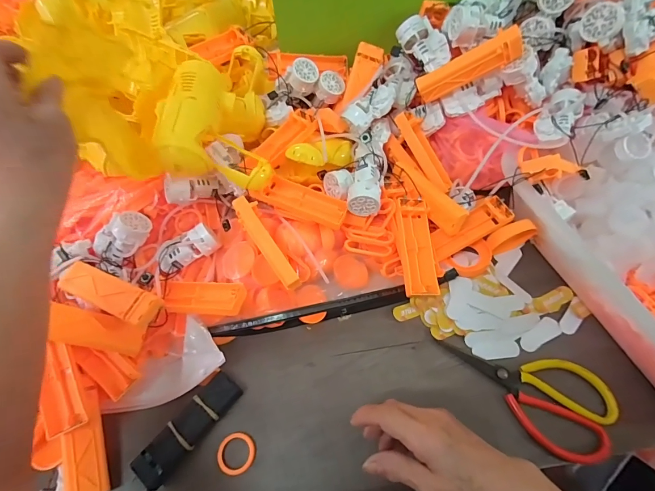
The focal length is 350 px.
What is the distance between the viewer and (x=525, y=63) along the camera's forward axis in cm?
37.6

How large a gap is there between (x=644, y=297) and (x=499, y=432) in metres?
0.21

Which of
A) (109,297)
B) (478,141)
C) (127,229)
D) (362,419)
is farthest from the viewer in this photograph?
(478,141)

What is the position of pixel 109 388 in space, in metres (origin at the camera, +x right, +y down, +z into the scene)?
(-0.220, 0.144, 0.351)

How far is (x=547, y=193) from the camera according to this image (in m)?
0.40

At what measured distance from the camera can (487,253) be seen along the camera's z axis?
41.2 cm

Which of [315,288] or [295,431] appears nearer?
[295,431]

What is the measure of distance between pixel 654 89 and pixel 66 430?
2.175 feet

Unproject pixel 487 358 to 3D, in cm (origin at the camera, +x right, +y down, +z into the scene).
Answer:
(17.5, 12.3, 38.1)

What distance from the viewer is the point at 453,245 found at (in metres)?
0.41

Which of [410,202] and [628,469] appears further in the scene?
[628,469]

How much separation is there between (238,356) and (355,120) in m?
0.31

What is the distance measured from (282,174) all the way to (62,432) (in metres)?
0.34

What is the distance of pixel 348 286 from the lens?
40.7 centimetres

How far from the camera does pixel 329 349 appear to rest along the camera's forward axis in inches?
15.36

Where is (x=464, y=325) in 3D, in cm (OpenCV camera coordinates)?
(15.3, 9.0, 38.9)

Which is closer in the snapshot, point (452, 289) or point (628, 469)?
point (452, 289)

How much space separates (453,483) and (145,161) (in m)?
0.40

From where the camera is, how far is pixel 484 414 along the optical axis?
351mm

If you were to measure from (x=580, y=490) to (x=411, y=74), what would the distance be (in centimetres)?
58.3

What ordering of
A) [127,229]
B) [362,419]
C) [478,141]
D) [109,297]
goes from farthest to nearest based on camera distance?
[478,141] > [127,229] > [109,297] > [362,419]

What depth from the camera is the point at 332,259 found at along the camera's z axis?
1.331 ft

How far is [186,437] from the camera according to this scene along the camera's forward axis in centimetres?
33.3
